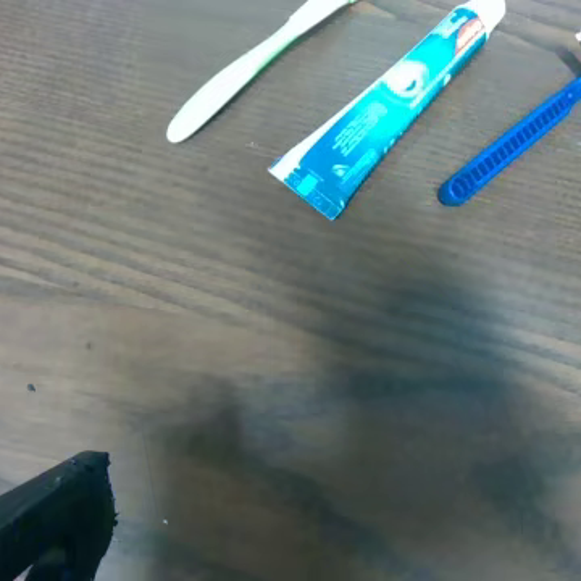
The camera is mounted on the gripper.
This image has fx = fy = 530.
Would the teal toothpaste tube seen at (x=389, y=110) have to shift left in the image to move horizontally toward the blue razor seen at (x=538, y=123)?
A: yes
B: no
B
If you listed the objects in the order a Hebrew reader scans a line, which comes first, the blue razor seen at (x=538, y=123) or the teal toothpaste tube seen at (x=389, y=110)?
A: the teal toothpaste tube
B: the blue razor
B
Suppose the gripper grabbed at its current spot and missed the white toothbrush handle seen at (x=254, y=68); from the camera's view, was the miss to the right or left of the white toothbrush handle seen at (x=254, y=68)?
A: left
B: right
B
